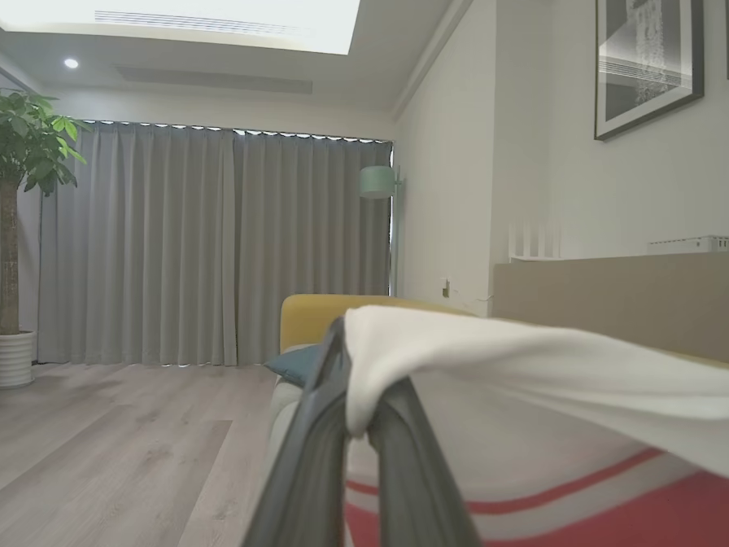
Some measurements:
Query: How far into the scene is the potted tree at (10, 146), counting from the camera? Give it in cm. Tell me briefly.
Result: 245 centimetres, roughly.
Query: is the point at (167, 6) closer than 140 centimetres to the camera
Result: No.
Query: Along the viewing direction, how far away is the point at (92, 290)? Give it in cm. Answer in a sentence.
Result: It's 335 centimetres away.
Query: Checking: how far is the point at (218, 505) from my camera right now? Give it in cm. Tell me briefly.
Result: Looks like 133 centimetres.
